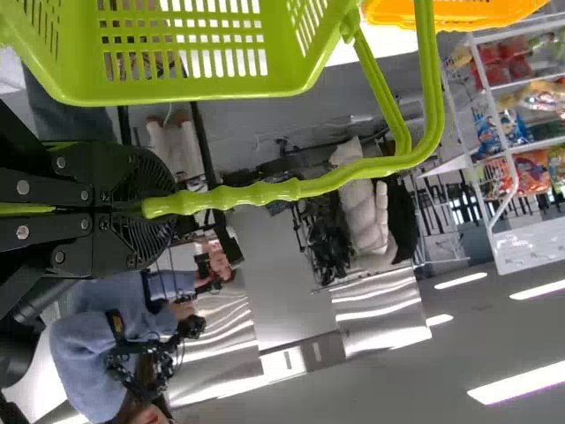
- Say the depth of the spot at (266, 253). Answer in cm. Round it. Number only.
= 457
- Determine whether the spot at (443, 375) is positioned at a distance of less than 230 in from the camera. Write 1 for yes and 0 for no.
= 1
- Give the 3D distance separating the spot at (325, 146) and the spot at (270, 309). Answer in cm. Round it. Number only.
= 211
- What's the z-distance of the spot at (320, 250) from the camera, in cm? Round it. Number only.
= 339
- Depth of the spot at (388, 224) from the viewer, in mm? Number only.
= 3505
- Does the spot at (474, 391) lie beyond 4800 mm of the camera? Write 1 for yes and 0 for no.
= 0
